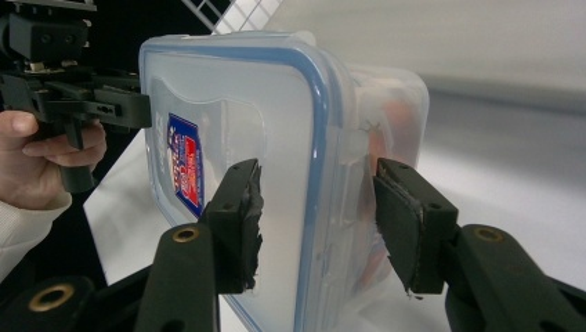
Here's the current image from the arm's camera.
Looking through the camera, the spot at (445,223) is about 0.07 m away.
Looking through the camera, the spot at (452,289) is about 0.07 m away.
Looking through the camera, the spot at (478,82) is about 0.19 m away.
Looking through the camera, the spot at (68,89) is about 0.21 m away.
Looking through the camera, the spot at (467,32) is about 0.21 m away.
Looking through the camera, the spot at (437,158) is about 0.19 m away.
